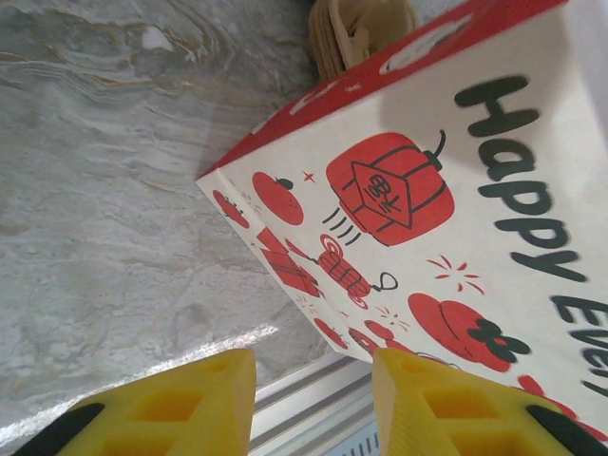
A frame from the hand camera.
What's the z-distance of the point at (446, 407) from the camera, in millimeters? 70 mm.
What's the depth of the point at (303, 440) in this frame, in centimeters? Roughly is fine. Looks like 34 cm.
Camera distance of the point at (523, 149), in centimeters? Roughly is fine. Roughly 10 cm from the viewpoint.
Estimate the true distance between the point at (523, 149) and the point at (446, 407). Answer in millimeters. They're about 67 mm apart.
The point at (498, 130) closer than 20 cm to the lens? Yep.
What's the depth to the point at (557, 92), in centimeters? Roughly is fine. Roughly 8 cm from the viewpoint.
